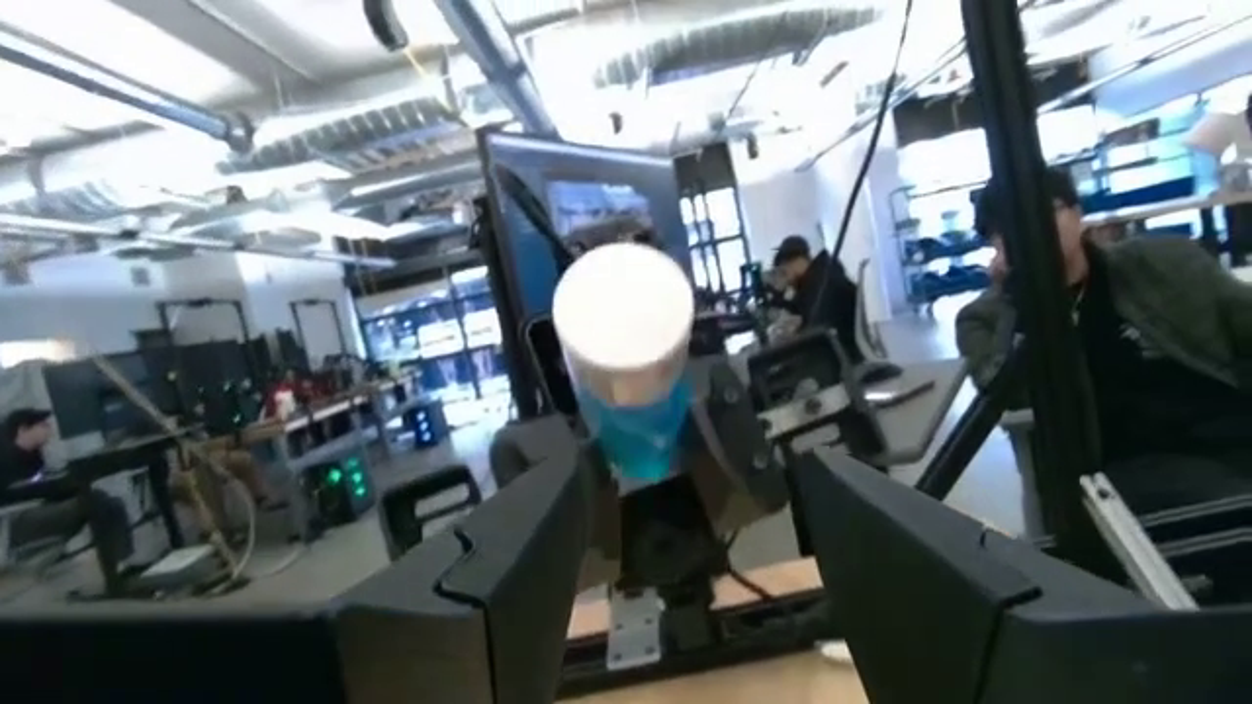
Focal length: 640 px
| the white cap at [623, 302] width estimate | 2.2cm |
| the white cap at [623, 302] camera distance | 10.4cm |
